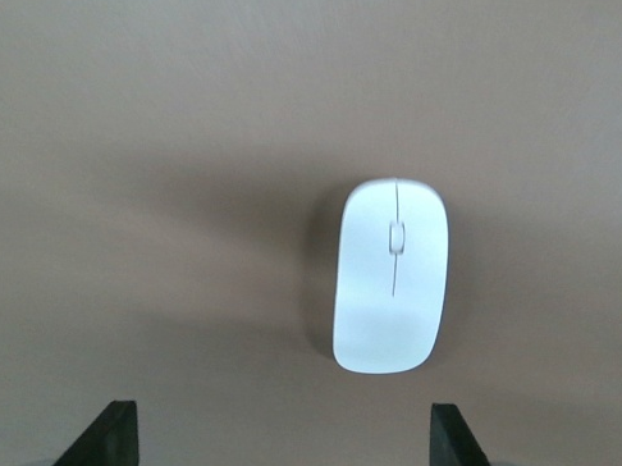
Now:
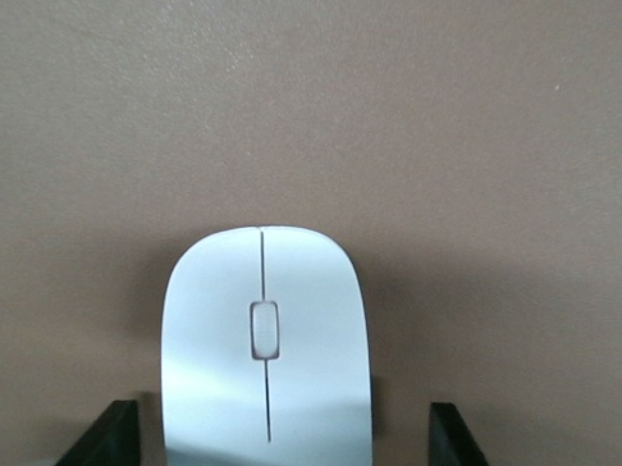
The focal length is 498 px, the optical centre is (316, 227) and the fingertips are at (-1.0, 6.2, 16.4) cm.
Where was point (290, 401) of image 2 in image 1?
[406, 278]
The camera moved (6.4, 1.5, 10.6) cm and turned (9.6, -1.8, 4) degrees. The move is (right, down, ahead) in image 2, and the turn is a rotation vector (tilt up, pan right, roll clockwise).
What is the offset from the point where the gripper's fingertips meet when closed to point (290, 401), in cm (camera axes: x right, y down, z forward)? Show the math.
Match in image 1: (406, 278)
Lens distortion: small
Corrected for the turn = (406, 278) rotated by (-9.6, 1.8, -4) degrees = (432, 358)
Parallax in x = 432 - 290 = 142 px
Pixels from centre = 432 - 316 = 116 px
Depth = (focal length · move right - pixels from centre · move ahead) / parallax = (498 · 6.4 - 116 · 10.6) / 142 = (3187.2 - 1229.6) / 142 = 1957.6 / 142 = 13.8 cm
Right of the camera = (x - centre x) · depth / focal length = (290 - 316) · 13.8 / 498 = -0.7 cm
Down from the camera = (y - centre y) · depth / focal length = (401 - 227) · 13.8 / 498 = 4.8 cm
From the fingertips = (right, down, depth) - fingertips = (-0.7, 4.8, 13.8) - (-1.0, 6.2, 16.4) = (0.3, -1.4, -2.6) cm
Would closing now pinch that exact spot? maybe
